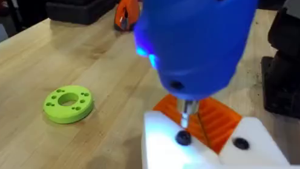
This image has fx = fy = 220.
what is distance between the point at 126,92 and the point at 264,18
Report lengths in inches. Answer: ~24.1 in
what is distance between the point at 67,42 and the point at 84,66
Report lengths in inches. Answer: ~5.9 in
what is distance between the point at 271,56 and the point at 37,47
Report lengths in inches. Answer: ~24.3 in
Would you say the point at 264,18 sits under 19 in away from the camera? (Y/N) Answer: N
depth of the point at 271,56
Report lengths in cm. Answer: ~57.9 cm
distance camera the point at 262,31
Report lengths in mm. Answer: ~707 mm
